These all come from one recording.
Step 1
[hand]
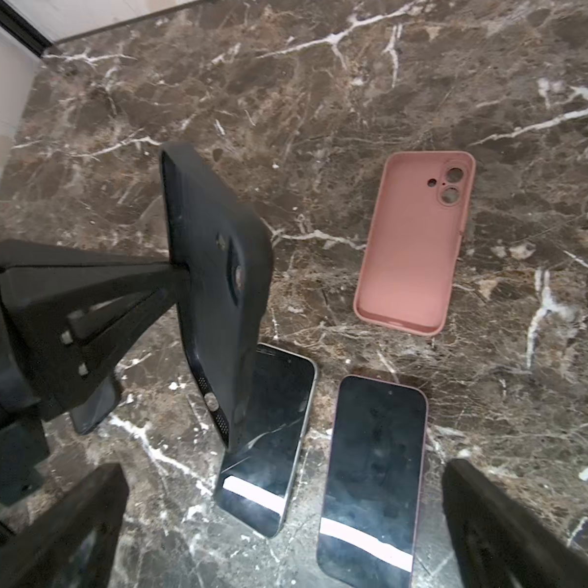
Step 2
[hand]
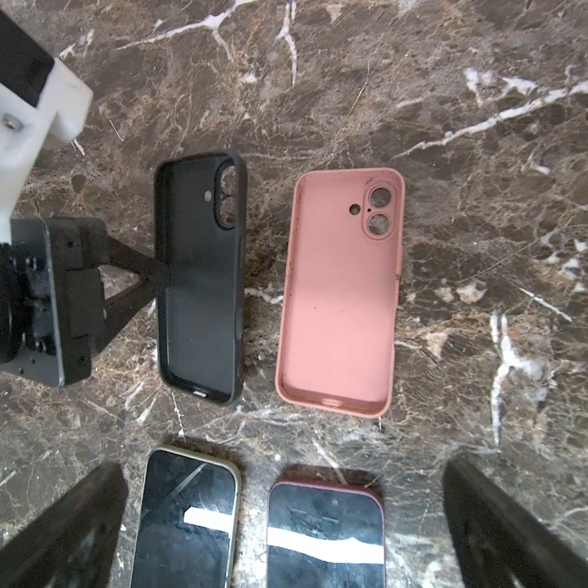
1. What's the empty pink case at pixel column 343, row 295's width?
75 millimeters
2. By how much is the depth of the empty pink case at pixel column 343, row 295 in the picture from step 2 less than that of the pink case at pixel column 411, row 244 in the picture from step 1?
67 millimeters
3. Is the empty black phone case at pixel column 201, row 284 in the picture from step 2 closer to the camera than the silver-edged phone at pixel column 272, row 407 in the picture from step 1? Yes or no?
yes
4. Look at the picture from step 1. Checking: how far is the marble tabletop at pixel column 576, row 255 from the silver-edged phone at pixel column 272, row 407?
264 millimeters
